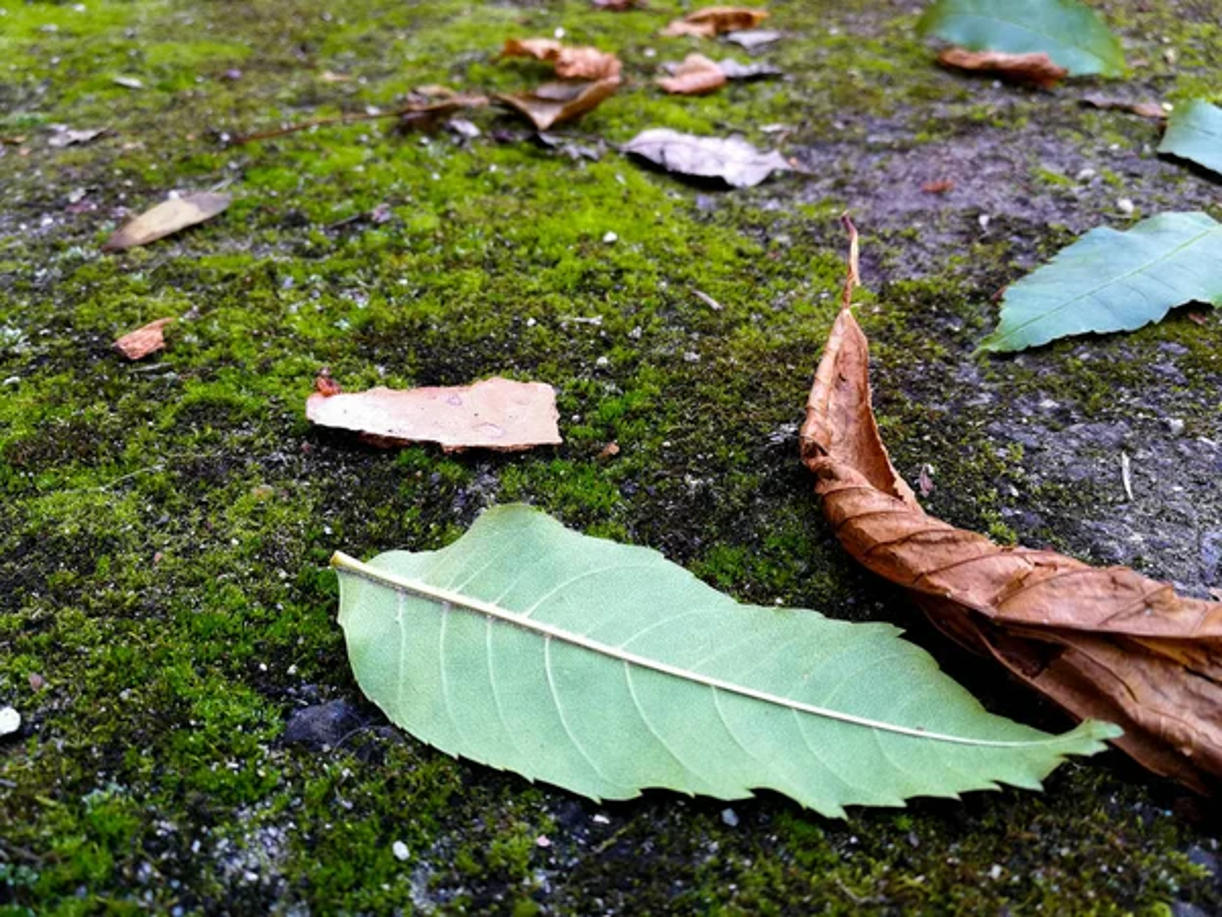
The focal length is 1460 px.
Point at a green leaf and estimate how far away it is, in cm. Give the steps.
Pixel: (662, 677)
Edge pixels: (345, 610), (1096, 750)
Size in pixels = √((1096 − 345)² + (750 − 610)²) = 764 px
Real size ≈ 10.4 cm
Depth = focal length × real size ÷ size in pixels = 1460 × 10.4 ÷ 764 = 19.9 cm
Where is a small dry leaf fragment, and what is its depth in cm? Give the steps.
Pixel: (447, 414)
Edge pixels: (306, 412), (559, 416)
Size in pixels = √((559 − 306)² + (416 − 412)²) = 253 px
Real size ≈ 4.2 cm
Depth = focal length × real size ÷ size in pixels = 1460 × 4.2 ÷ 253 = 24.2 cm
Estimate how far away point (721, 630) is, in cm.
20.3
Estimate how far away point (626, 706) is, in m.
0.20
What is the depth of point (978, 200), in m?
0.31
